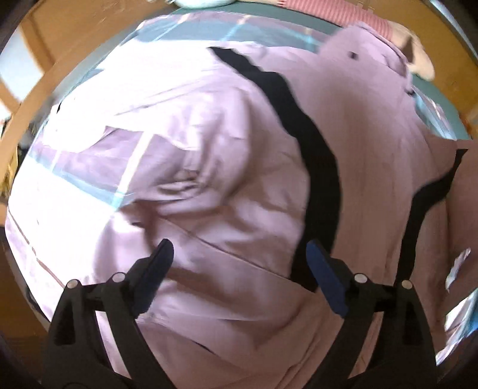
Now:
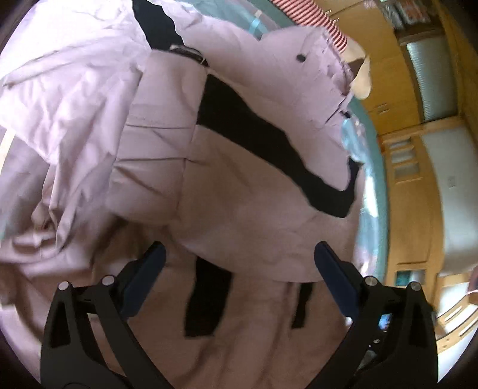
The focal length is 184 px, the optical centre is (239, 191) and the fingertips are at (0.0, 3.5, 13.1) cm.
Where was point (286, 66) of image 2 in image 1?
[346, 66]
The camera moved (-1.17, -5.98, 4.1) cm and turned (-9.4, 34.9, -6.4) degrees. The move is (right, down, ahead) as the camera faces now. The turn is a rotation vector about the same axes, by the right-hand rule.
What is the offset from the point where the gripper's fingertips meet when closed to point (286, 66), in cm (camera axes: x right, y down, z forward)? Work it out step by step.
In image 1: (346, 66)
Lens distortion: too large to triangulate
Depth ≈ 23.9 cm
Right of the camera ≈ 7.6 cm
Down from the camera ≈ -20.0 cm
From the fingertips = (right, down, depth) - fingertips = (7.6, -20.0, 23.9) - (0.0, 3.5, 13.1) = (7.6, -23.5, 10.8) cm
Would closing now pinch that exact spot? no
